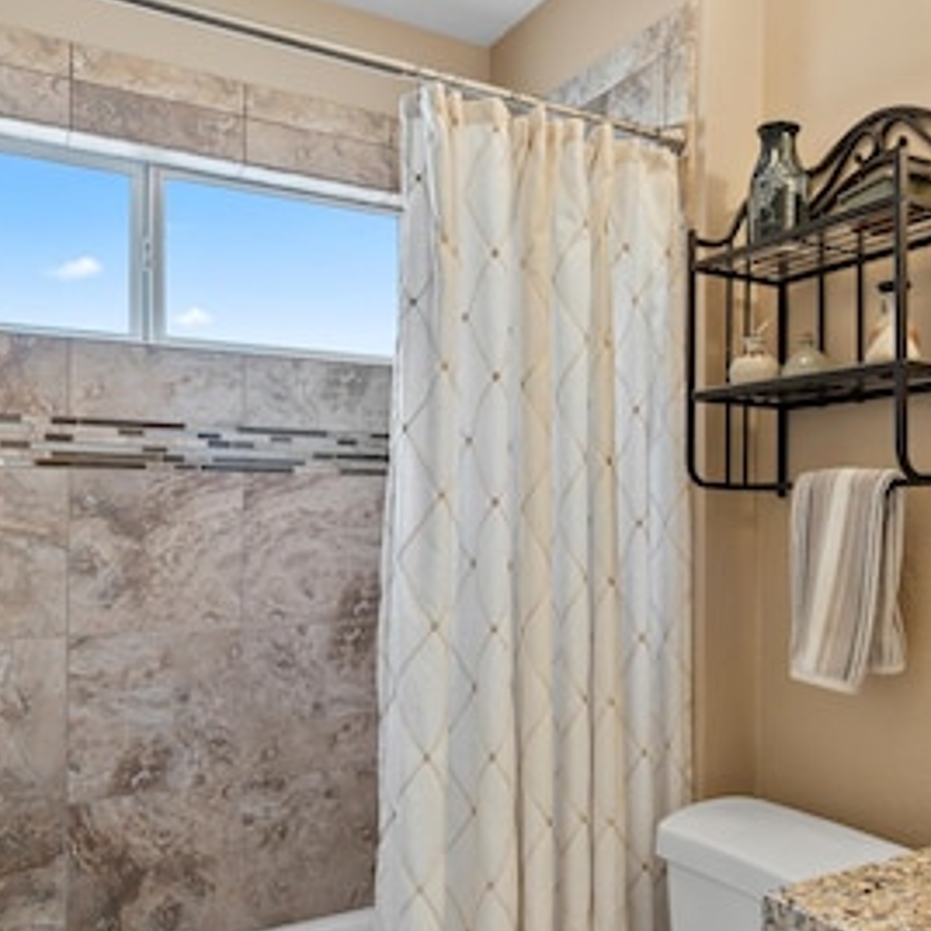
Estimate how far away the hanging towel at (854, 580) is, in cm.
155.5
